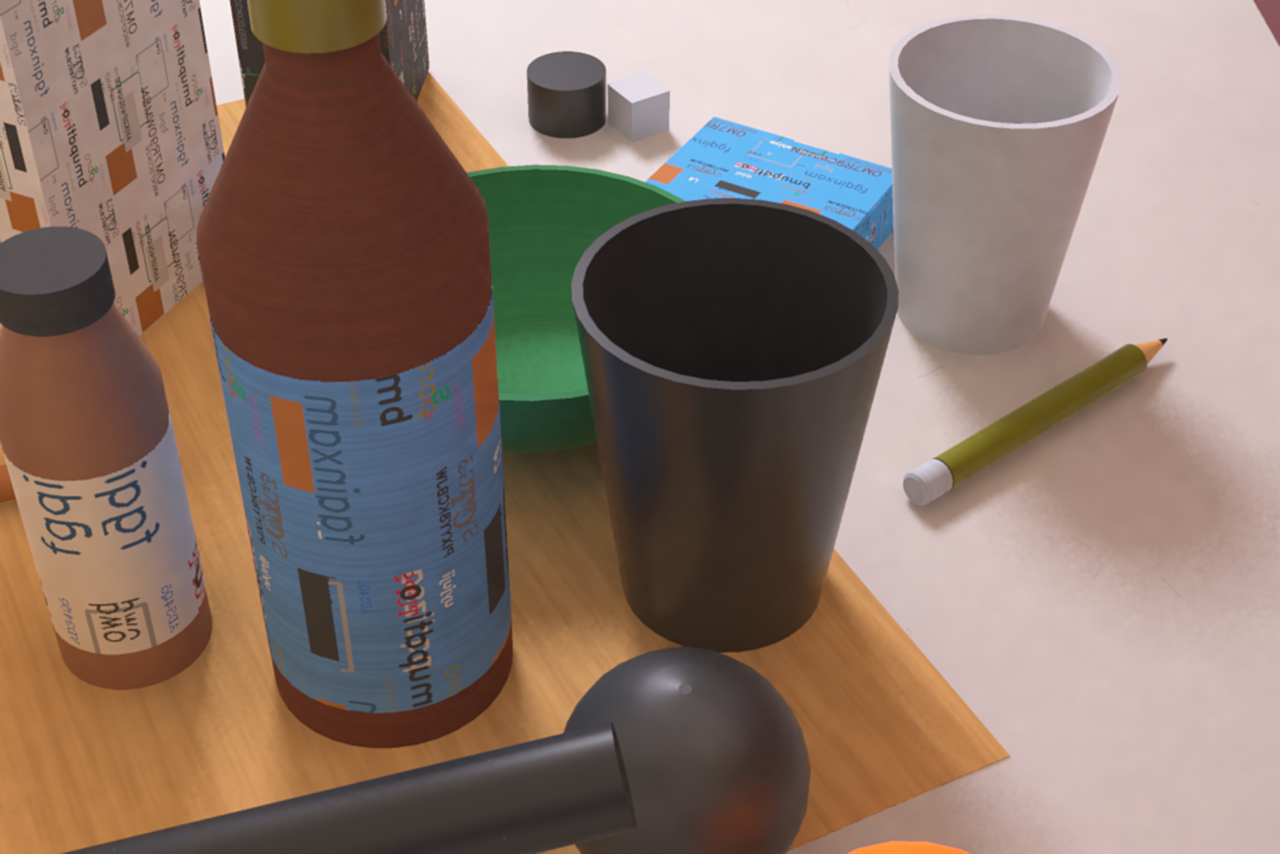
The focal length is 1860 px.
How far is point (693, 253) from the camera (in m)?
0.542
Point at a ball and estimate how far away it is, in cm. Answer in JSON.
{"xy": [701, 755], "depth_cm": 44.3}
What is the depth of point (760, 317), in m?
0.553
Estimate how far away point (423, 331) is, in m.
0.437
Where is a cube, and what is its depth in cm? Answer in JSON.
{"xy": [638, 106], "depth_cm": 76.2}
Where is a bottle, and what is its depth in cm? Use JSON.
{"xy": [360, 386], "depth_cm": 43.9}
